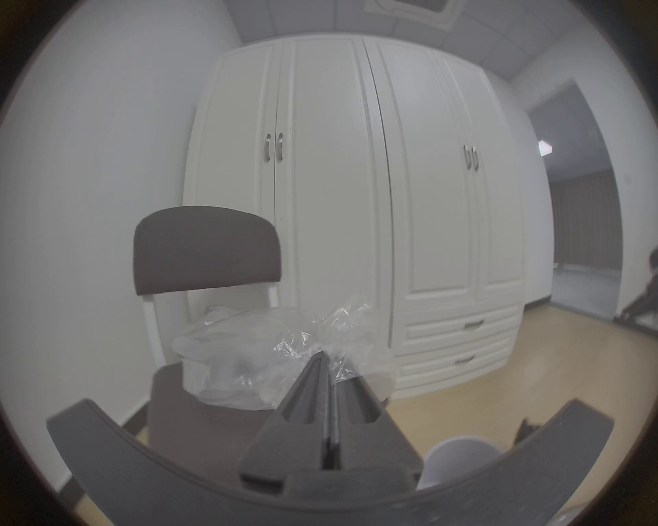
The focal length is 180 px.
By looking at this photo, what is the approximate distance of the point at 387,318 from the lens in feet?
2.000

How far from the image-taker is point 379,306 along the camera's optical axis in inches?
23.77

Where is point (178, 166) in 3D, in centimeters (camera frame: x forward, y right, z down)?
(51.5, -60.3, -38.9)

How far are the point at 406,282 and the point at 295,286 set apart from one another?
38.8 cm

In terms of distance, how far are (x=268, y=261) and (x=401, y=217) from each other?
459mm

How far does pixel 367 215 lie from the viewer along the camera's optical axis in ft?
1.888

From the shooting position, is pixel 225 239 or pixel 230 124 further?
pixel 230 124

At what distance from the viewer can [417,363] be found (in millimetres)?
631

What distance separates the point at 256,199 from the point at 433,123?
762mm

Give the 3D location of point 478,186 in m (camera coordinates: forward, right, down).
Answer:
(0.567, 0.623, -0.322)

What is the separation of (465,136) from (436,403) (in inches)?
46.54

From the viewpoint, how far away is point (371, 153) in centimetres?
55.4

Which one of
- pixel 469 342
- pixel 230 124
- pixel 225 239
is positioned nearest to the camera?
pixel 225 239

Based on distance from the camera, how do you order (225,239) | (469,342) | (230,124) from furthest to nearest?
(469,342) → (230,124) → (225,239)

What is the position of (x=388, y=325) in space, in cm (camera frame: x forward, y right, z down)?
(61.3, 21.5, 22.8)

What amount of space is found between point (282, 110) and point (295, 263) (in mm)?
585

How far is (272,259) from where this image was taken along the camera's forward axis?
498mm

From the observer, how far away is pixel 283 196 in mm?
565

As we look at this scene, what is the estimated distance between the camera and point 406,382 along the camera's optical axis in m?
0.641

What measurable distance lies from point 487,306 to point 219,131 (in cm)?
134.8

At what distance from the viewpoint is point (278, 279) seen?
1.685ft

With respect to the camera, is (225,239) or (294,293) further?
(294,293)

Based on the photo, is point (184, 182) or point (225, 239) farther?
point (184, 182)
